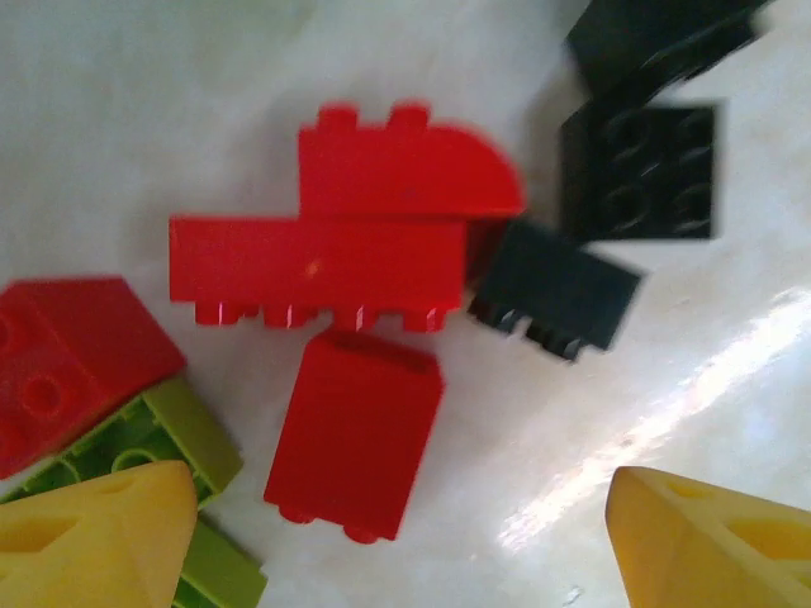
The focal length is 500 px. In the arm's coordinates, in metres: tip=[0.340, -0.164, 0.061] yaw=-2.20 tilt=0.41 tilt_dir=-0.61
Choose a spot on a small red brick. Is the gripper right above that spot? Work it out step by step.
Small red brick: pixel (355, 450)
Where the gripper would land: (402, 461)
Offset right in the image ≈ -0.010 m
Offset up in the image ≈ 0.002 m
Image right, in the arm's axes = (cos(yaw), sin(yaw)) = (cos(-2.20), sin(-2.20)) = (-0.589, -0.808)
Image up, in the arm's axes = (-sin(yaw), cos(yaw)) = (0.808, -0.589)
Move = offset right · image right + offset up · image up = -0.010 · (-0.589, -0.808) + 0.002 · (0.808, -0.589) = (0.008, 0.007) m
New position = tip + move = (0.340, -0.164) + (0.008, 0.007) = (0.348, -0.157) m
Distance to move = √(0.008² + 0.007²) = 0.011 m
Lined up (within 0.02 m)? 0.011 < 0.02, so yes
